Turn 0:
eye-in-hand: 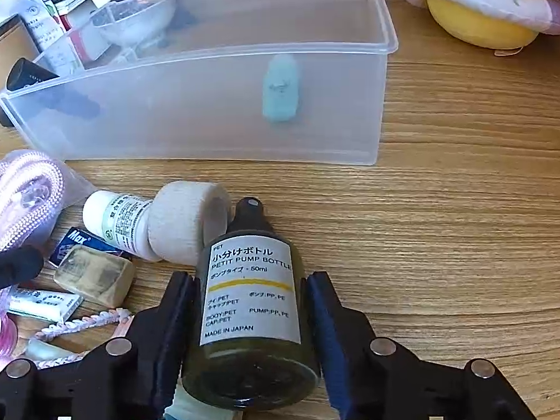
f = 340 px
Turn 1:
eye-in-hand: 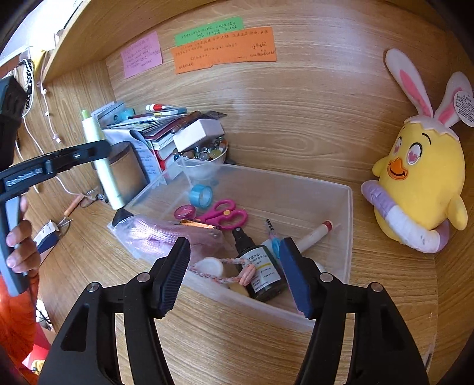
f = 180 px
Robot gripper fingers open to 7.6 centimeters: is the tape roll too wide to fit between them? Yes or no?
No.
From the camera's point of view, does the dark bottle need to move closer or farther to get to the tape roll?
Farther.
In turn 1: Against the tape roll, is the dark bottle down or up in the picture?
Down.
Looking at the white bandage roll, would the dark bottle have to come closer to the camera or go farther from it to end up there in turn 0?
Farther.
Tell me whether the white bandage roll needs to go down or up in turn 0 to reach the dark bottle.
Down.
